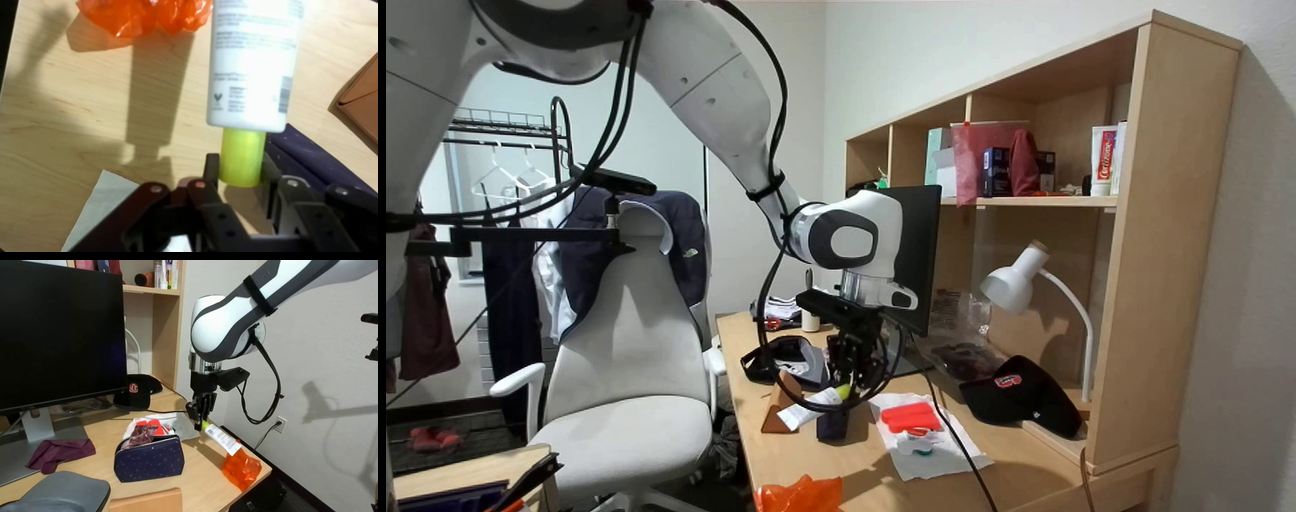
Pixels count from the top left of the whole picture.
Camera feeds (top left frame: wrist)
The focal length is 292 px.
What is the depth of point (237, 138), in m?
0.15
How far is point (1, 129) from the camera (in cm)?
27.6
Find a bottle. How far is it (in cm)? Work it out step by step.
Position in the image: (252, 84)
Edges: (208, 90), (289, 94)
Size in pixels = √((289 - 208)² + (94 - 90)²) = 81 px
Physical size ≈ 4.0 cm
Distance = focal length × physical size / size in pixels = 292 × 4.0 / 81 = 14.4 cm
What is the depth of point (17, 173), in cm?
28.8
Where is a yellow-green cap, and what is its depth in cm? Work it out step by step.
Position in the image: (242, 157)
Edges: (237, 186), (245, 130)
Size in pixels = √((245 - 237)² + (186 - 130)²) = 57 px
Physical size ≈ 3.0 cm
Distance = focal length × physical size / size in pixels = 292 × 3.0 / 57 = 15.4 cm
